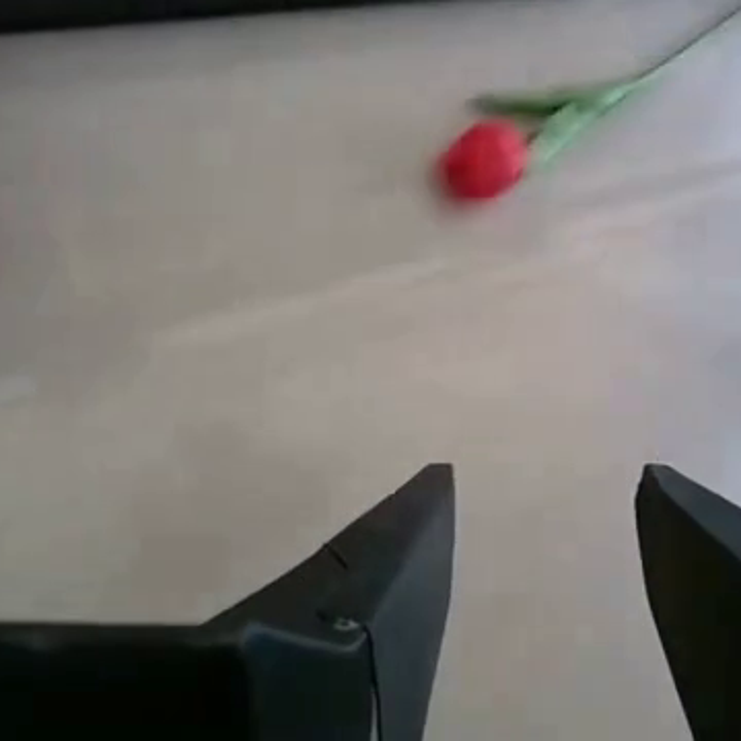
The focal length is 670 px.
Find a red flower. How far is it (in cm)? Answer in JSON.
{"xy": [482, 165], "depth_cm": 34.1}
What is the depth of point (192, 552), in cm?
29.6
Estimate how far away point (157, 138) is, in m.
0.299
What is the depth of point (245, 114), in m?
0.316
